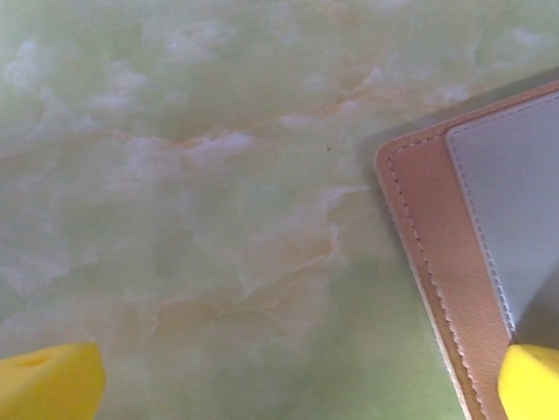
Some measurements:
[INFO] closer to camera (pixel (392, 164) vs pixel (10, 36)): pixel (392, 164)
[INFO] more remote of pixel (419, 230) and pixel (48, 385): pixel (419, 230)
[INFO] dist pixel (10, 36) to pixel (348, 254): 11.6 cm
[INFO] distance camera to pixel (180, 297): 10.6 cm
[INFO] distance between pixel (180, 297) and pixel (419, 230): 6.4 cm
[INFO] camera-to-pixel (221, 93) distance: 11.0 cm
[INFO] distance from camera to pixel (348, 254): 10.1 cm
